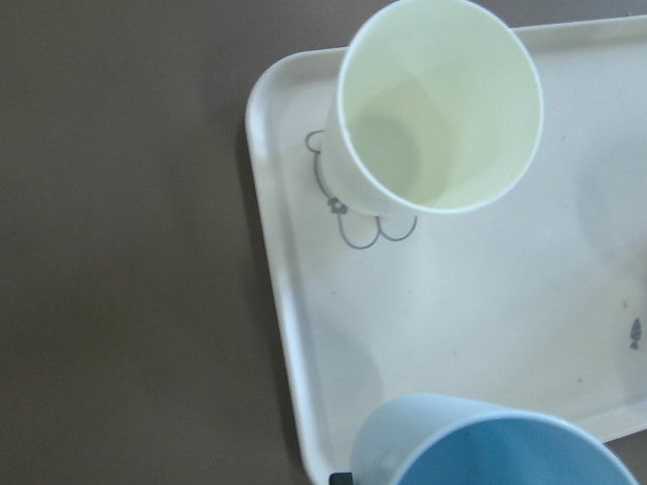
the spot at (8, 415) range from camera	8.2 in.
depth excess of the spot at (633, 138) over the spot at (142, 209)	2.0 in.
camera depth of the spot at (318, 193)	9.5 in.
the spot at (239, 223) camera range	9.2 in.
